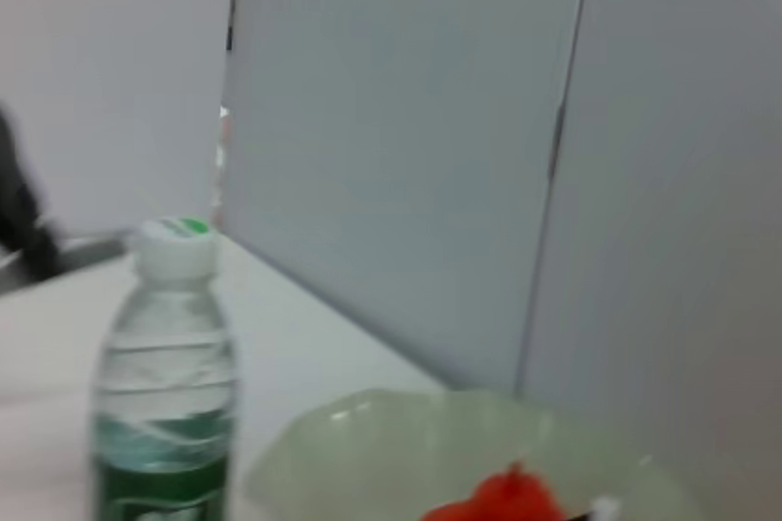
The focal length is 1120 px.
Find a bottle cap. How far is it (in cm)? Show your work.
Location: (175, 247)
Opposite edges: (136, 249), (217, 249)
Apparent size = 217 − 136 = 81 px
True size ≈ 3.1 cm
Depth = focal length × true size / apparent size = 1120 × 3.1 / 81 = 42.9 cm
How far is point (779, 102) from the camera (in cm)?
56.1
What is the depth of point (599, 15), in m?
0.65
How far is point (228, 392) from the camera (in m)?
0.47
